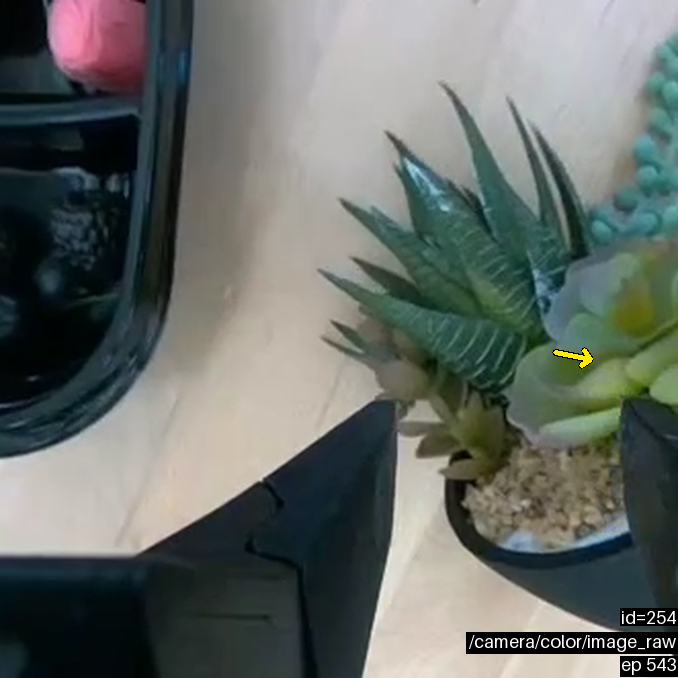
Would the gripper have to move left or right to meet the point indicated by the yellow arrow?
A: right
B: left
A
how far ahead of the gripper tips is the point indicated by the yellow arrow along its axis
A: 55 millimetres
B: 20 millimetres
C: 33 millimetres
C
